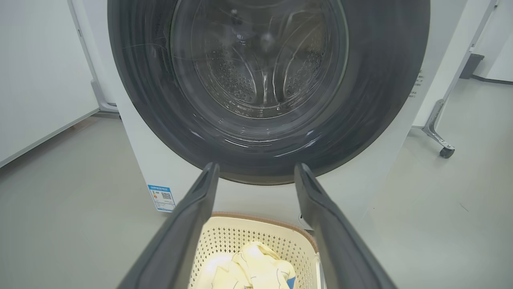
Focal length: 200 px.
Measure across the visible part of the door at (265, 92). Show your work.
True span ≈ 45.5 cm
Edges: (127, 92), (409, 92)
Span in the image = 409 - 127 = 282 px
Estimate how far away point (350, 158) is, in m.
0.358
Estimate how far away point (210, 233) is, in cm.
46.6
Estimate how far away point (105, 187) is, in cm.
70.8
